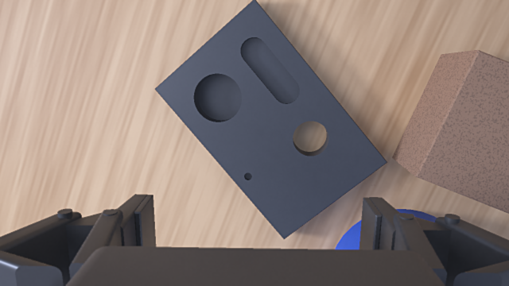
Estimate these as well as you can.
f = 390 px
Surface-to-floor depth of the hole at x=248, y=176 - 3 millimetres
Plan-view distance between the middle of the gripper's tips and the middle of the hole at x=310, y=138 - 32 millimetres
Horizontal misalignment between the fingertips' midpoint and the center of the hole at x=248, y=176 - 14 millimetres
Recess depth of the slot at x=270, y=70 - 5 millimetres
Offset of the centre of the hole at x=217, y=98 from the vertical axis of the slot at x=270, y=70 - 36 millimetres
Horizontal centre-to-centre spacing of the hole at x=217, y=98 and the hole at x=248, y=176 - 53 millimetres
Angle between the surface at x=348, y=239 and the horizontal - 90°
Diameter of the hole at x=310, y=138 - 22 millimetres
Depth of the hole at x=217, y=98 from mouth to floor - 11 millimetres
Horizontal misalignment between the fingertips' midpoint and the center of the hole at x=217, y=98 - 54 millimetres
